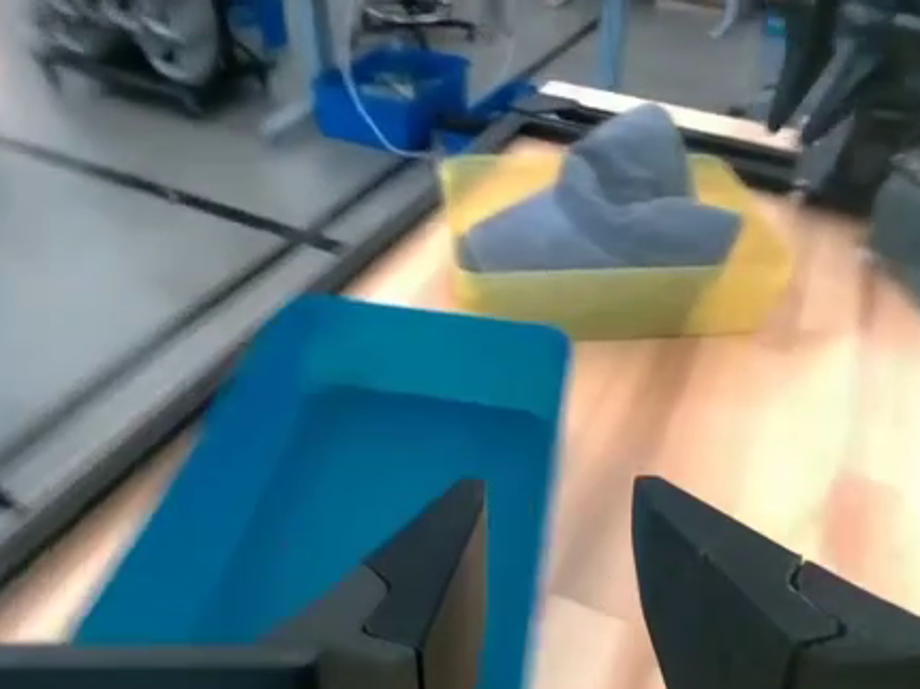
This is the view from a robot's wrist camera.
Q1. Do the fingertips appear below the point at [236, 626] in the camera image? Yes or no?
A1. No.

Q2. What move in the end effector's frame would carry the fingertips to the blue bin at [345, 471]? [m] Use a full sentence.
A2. In the end effector's own frame, reaching the blue bin at [345, 471] takes a move of 0.107 m to the left, 0.139 m down and 0.293 m forward.

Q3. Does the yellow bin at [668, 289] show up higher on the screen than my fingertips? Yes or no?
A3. Yes.

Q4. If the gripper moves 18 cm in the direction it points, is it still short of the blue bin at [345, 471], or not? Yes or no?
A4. Yes

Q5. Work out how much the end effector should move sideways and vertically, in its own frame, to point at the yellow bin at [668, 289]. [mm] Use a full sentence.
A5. To line the gripper up with the yellow bin at [668, 289] in its own frame, it should move 111 mm to the right and 47 mm down.

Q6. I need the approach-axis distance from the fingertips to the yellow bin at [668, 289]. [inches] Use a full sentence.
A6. Counting only the direction the gripper points, the yellow bin at [668, 289] is ahead of the jaw tips by 15.9 in.

